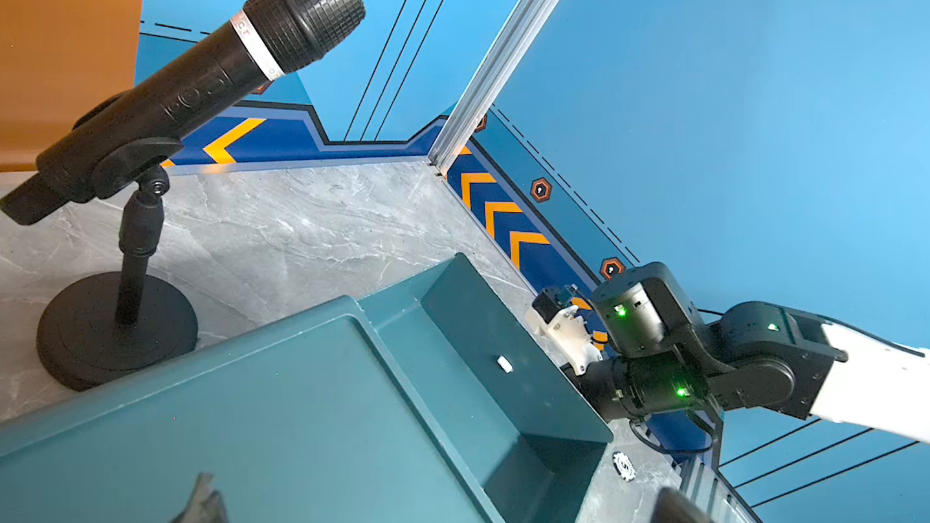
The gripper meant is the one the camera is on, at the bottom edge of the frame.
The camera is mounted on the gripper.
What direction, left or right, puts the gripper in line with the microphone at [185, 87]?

I'm going with left.

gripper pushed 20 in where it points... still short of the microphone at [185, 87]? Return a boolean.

false

